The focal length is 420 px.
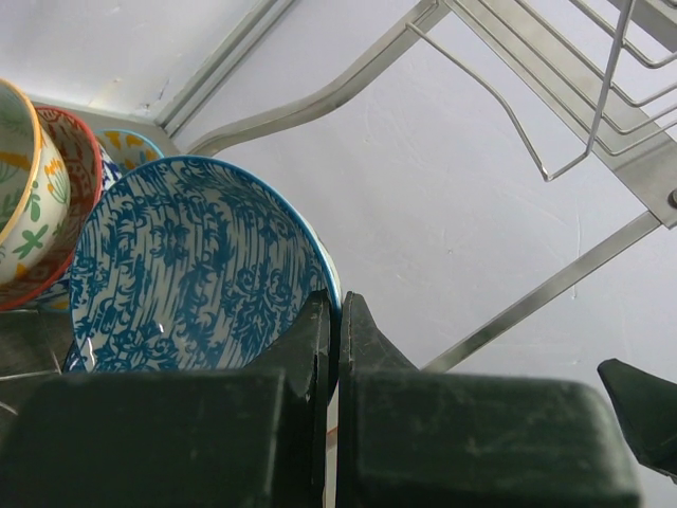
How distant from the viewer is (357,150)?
0.61 meters

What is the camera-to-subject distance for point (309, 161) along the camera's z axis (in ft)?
2.08

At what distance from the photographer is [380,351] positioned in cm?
9.1

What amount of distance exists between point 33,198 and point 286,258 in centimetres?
12.4

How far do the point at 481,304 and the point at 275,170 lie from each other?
372mm

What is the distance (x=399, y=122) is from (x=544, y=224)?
0.808ft

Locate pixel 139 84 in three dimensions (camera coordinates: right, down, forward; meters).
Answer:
(-0.268, -0.230, 0.550)

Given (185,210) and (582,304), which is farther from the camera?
(582,304)

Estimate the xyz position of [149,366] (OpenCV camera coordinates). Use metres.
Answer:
(-0.081, 0.047, 0.176)

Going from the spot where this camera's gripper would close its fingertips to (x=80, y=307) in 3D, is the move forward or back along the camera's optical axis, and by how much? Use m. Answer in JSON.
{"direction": "forward", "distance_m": 0.019}

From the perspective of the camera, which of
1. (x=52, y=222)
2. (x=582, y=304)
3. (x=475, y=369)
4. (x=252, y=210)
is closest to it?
(x=252, y=210)

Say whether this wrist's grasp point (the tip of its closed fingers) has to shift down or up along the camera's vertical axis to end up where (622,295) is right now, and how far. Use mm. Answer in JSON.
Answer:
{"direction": "down", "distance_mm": 35}

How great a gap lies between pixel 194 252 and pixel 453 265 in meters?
0.49

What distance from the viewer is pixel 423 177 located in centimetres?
59.5

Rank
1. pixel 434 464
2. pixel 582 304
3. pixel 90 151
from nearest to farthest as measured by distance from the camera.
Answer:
pixel 434 464 < pixel 90 151 < pixel 582 304

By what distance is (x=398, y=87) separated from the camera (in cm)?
58.4

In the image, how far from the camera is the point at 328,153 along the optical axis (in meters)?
0.62

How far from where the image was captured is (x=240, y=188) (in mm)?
151

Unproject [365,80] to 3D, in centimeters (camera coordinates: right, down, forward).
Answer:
(2.0, -13.0, 30.7)

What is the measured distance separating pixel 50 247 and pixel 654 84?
605 mm

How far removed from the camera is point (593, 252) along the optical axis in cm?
22.6

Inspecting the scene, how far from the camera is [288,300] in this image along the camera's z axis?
0.16 m

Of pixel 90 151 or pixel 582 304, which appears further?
pixel 582 304

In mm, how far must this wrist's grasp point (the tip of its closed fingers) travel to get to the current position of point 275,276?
28

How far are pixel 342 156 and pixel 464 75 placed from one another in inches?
7.93

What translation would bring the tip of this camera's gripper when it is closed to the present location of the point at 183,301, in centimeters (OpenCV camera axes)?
(-6.5, 0.3, 2.9)

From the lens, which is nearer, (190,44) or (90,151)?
(90,151)
